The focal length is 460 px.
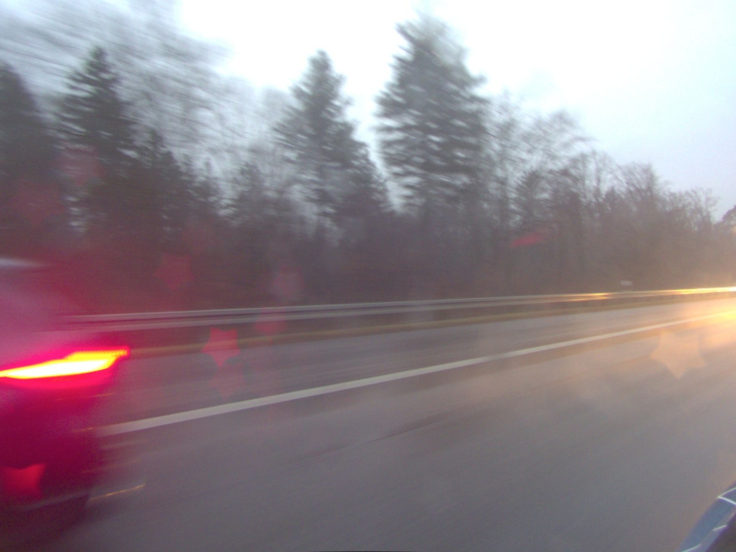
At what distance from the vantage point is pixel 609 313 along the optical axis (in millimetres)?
17973

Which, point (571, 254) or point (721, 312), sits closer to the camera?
point (721, 312)

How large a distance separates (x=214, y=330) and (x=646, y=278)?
4147cm

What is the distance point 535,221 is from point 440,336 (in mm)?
37444

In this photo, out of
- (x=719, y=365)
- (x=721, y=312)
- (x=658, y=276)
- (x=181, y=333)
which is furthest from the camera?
(x=658, y=276)

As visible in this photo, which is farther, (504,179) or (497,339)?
(504,179)

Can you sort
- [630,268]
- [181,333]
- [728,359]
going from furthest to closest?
[630,268]
[181,333]
[728,359]

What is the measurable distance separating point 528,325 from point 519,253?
35996mm

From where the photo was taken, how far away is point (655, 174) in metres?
62.0

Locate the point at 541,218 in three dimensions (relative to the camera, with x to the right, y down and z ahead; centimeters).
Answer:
(1745, -558, 4595)

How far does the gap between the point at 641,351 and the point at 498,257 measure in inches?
1540

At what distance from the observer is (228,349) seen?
9167mm

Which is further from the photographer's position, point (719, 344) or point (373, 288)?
point (373, 288)

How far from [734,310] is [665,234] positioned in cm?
2259

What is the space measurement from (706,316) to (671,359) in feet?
37.2

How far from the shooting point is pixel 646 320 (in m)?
15.2

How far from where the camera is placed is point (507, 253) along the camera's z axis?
48058 mm

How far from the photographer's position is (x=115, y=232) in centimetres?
2206

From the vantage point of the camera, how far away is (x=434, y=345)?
9.66 m

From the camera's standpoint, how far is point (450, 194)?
3676 cm

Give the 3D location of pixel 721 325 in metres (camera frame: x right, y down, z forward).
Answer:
(10.57, 1.42, 13.70)

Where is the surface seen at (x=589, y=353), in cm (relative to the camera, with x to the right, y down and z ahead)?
(420, 141, 867)

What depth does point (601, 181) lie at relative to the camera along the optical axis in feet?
235
